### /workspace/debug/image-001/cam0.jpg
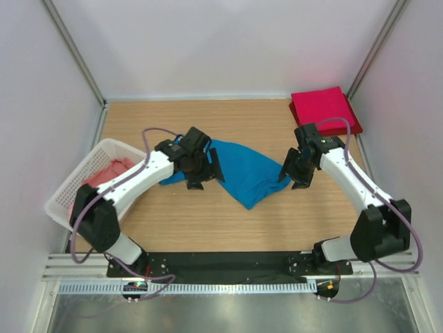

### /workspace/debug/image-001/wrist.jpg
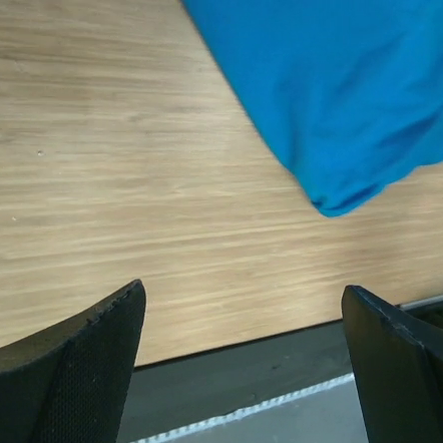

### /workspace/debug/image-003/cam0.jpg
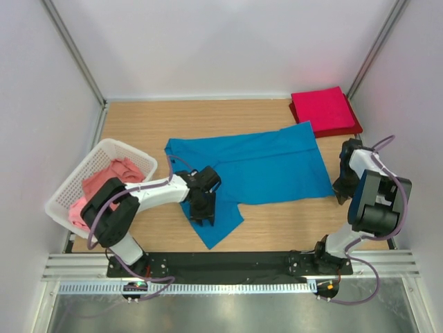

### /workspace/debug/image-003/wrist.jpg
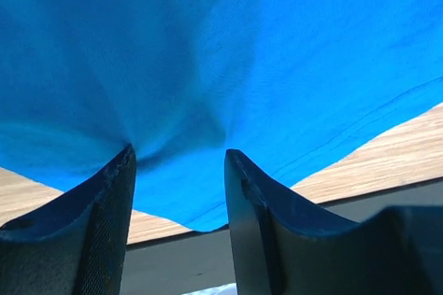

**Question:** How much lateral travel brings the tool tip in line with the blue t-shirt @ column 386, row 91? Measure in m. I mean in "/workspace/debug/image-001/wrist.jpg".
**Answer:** 0.088 m to the right.

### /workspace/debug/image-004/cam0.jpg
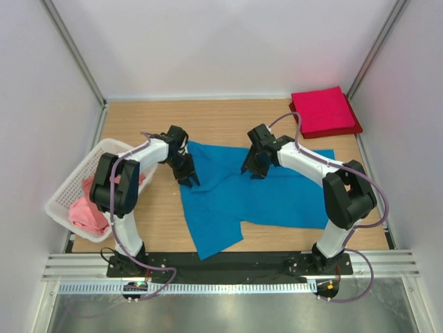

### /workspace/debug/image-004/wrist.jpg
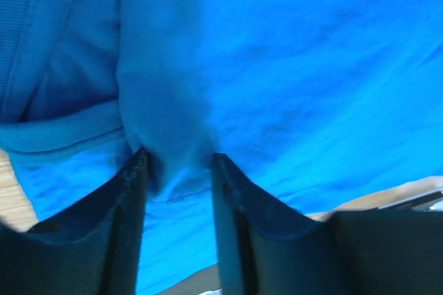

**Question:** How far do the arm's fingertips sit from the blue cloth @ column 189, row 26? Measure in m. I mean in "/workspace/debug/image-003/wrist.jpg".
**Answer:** Something like 0.059 m.

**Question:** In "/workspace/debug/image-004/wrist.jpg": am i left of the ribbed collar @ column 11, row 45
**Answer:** no

